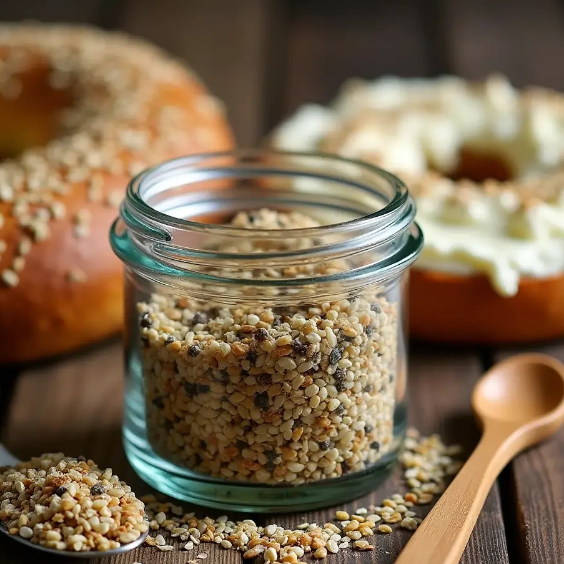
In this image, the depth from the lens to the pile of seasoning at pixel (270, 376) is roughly 11.6 inches.
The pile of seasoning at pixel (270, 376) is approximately 2.3 inches in width.
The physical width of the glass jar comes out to 2.4 inches.
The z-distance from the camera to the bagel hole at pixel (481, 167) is 18.2 inches.
